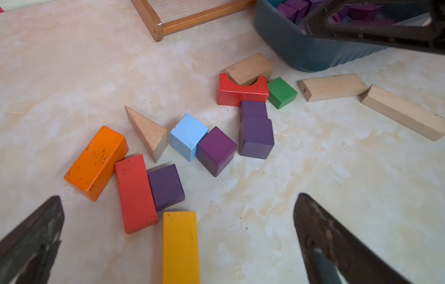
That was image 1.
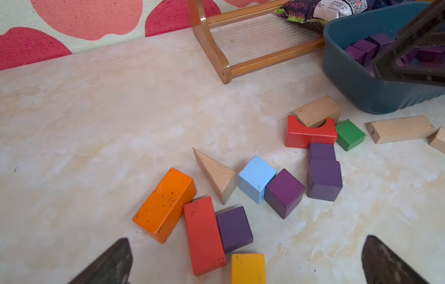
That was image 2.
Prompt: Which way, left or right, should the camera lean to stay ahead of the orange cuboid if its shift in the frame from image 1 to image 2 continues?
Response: right

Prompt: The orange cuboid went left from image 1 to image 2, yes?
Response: no

